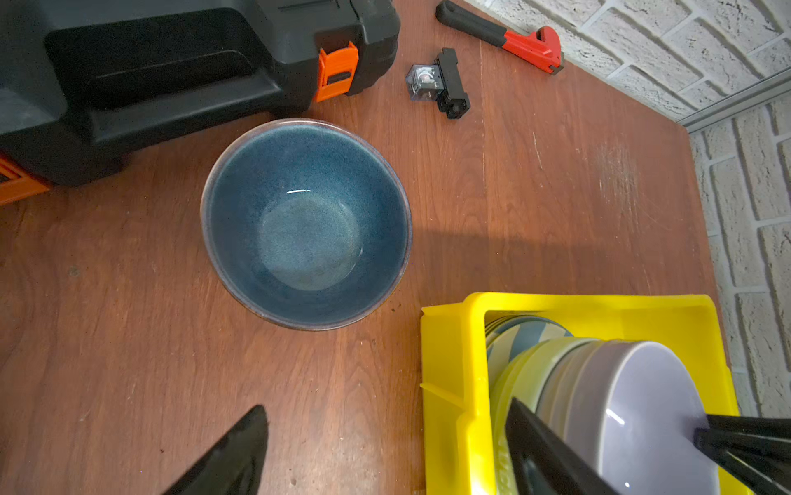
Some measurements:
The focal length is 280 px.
[request] If the robot picked up the pale green bowl seen at <526, 368>, would it need to carry it left or right to reach the blue bowl seen at <306, 223>?
[reply] left
[request] Does the gripper undershoot the pale green bowl seen at <526, 368> with its fingertips when it advances 20 cm in its pointing direction?
[reply] no
